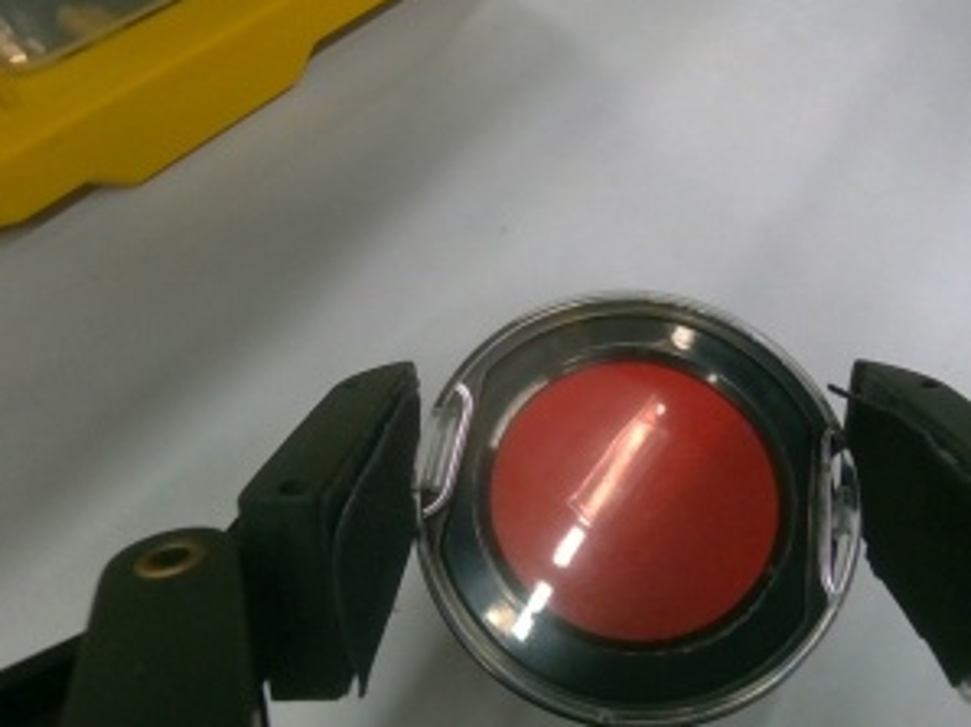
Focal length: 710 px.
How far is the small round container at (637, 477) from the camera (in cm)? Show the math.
True size ~ 5.1 cm
Edges: (426, 523), (856, 501)
Size in pixels = sqrt((856 - 426)**2 + (523 - 501)**2) = 431 px
Depth = focal length * true size / size in pixels = 710 * 5.1 / 431 = 8.4 cm
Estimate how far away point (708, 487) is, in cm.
8.4
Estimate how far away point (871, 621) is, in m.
0.14
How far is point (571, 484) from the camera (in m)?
0.08
